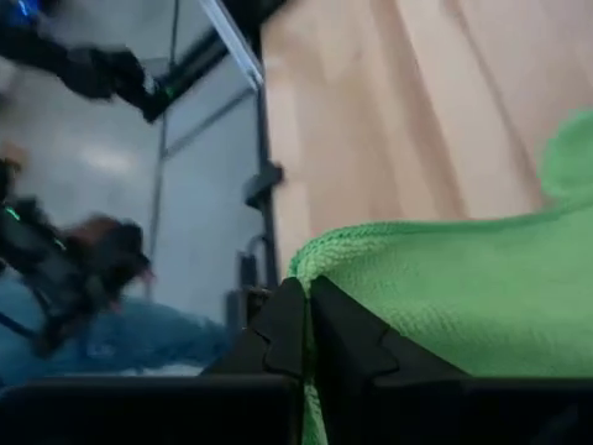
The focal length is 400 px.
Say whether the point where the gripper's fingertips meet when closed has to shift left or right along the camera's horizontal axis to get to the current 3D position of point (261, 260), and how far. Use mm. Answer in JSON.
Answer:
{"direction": "left", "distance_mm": 40}

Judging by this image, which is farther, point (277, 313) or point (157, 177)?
point (157, 177)

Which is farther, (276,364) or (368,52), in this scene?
(368,52)

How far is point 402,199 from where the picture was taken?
34.0 centimetres

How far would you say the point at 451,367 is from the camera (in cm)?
6.2

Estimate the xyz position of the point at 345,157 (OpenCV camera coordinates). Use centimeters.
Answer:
(4.6, -6.3, 39.4)

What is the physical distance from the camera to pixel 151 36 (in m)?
3.38

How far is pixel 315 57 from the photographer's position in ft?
1.55

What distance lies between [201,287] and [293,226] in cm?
153.7

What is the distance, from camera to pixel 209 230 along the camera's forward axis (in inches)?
76.58

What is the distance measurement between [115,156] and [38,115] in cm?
294.7

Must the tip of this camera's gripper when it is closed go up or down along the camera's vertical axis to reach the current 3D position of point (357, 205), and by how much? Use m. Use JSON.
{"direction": "up", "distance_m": 0.034}

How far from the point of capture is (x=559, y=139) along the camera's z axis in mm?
275

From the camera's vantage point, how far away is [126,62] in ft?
2.10

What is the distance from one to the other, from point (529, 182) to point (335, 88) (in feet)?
0.73

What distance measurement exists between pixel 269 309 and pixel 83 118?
457.3cm

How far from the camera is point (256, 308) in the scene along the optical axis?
14.20 inches

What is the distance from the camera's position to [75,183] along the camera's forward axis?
11.544 ft

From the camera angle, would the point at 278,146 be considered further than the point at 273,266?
Yes

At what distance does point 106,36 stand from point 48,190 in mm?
1841

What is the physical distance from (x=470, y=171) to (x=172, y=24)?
343.4cm

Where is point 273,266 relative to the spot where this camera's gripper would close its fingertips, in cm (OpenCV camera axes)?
(-2.6, 2.6, 30.2)

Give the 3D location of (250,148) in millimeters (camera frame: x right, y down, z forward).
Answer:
(-59, -92, 501)

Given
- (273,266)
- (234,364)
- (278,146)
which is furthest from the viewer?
(278,146)

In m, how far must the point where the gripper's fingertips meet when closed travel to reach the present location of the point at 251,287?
0.27

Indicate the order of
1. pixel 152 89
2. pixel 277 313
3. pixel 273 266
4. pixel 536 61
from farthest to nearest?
1. pixel 152 89
2. pixel 273 266
3. pixel 536 61
4. pixel 277 313

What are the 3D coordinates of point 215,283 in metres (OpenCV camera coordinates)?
(-0.371, 0.279, 1.792)
